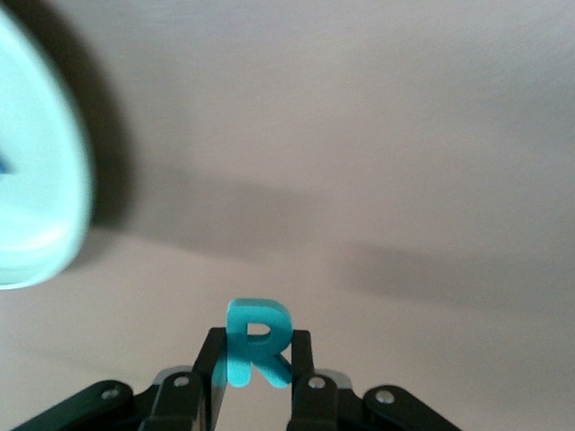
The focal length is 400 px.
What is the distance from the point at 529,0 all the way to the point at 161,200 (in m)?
0.204

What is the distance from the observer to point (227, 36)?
18.6 cm

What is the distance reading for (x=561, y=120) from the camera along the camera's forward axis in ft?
0.588

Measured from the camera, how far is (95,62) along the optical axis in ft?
0.660

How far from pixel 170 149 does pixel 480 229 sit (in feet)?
0.567

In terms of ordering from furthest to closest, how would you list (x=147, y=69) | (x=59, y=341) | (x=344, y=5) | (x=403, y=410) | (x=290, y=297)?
(x=59, y=341) > (x=290, y=297) > (x=147, y=69) > (x=344, y=5) > (x=403, y=410)

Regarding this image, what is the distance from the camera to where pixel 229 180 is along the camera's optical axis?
22.0 centimetres

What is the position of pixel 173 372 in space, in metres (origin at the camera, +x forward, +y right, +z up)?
(0.126, -0.036, -0.050)

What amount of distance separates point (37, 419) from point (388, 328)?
0.653 ft

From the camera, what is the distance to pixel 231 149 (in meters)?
0.212

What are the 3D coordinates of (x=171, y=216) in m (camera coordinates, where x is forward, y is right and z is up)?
(0.237, -0.070, -0.001)

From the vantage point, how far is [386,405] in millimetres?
106

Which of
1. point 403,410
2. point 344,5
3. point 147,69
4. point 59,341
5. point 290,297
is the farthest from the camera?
point 59,341

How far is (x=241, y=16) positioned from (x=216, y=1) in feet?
0.043

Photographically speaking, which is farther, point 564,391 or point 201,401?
point 564,391

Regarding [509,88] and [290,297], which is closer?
[509,88]

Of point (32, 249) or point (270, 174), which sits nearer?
point (270, 174)

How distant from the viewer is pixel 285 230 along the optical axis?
229mm

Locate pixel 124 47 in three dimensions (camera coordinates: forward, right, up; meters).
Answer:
(0.196, -0.082, 0.084)

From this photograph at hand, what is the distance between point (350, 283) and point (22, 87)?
0.700 ft

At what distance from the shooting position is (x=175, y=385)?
11.5 cm

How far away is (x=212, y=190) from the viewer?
0.225 meters
